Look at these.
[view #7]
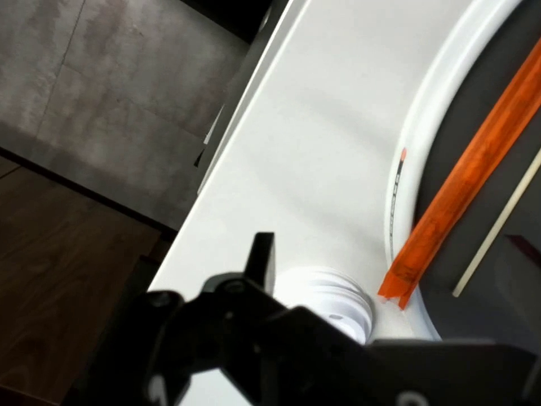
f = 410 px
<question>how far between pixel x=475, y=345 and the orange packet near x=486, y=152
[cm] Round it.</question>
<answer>Somewhere around 18 centimetres.</answer>
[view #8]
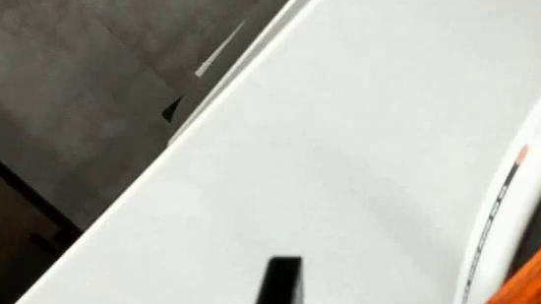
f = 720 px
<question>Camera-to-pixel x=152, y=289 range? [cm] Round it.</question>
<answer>34 centimetres from the camera.</answer>
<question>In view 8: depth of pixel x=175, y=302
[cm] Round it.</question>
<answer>It's about 34 centimetres away.</answer>
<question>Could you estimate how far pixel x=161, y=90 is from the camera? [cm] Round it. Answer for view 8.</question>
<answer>Its depth is about 124 centimetres.</answer>
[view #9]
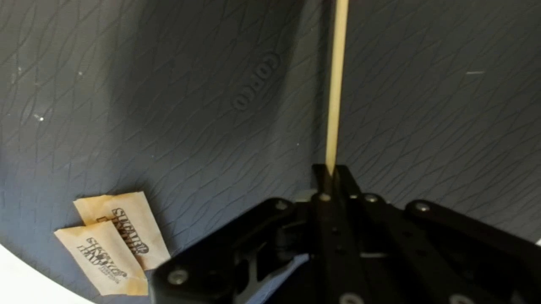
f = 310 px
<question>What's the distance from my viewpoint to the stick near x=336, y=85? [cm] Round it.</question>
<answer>15 centimetres.</answer>
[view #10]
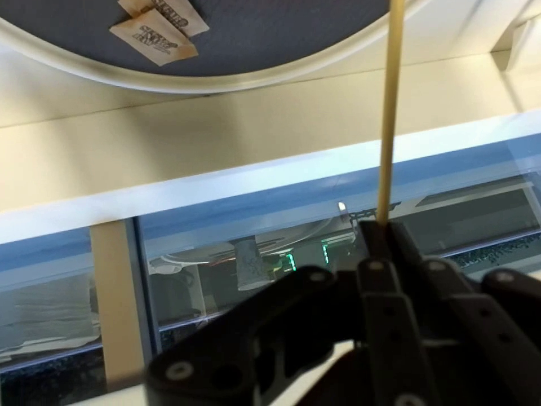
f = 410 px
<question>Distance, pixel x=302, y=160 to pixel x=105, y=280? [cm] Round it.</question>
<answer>Approximately 29 centimetres.</answer>
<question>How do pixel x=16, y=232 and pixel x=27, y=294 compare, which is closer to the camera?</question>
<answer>Pixel x=16, y=232 is closer.</answer>
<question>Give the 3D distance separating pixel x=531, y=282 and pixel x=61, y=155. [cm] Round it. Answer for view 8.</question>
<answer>roughly 111 centimetres</answer>
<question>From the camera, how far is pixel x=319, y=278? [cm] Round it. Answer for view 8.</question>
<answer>32 centimetres.</answer>
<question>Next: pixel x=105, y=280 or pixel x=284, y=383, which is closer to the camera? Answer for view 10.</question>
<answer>Closer: pixel x=284, y=383</answer>
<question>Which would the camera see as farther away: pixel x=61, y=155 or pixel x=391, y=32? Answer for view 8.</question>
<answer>Pixel x=61, y=155 lies farther out.</answer>
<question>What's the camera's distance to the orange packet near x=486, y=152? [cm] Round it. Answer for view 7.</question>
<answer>24 centimetres.</answer>
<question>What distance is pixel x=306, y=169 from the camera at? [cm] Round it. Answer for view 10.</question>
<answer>It's about 55 centimetres away.</answer>
